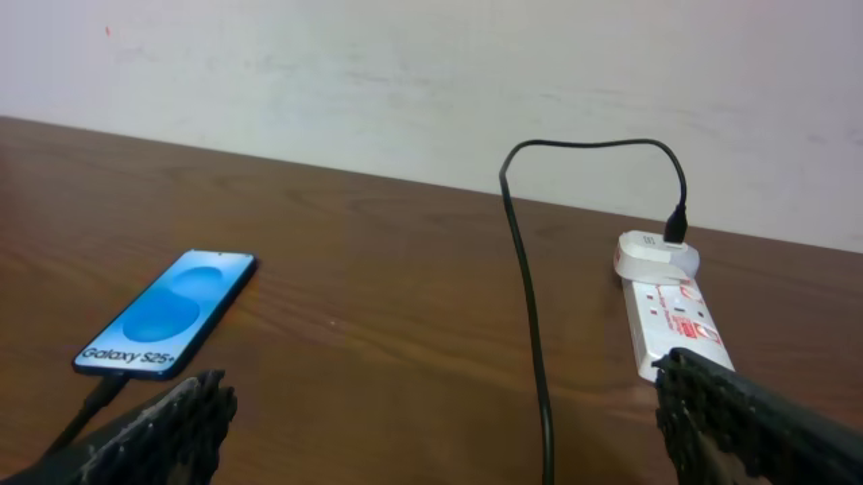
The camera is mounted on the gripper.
From the lens, the phone near (x=149, y=342) is about 32 cm away.
Projected onto the approach axis, the distance from the fingertips to the white adapter near (x=672, y=324) comes to 22 cm.
Horizontally, the white adapter near (x=672, y=324) is offset from the gripper to the right.
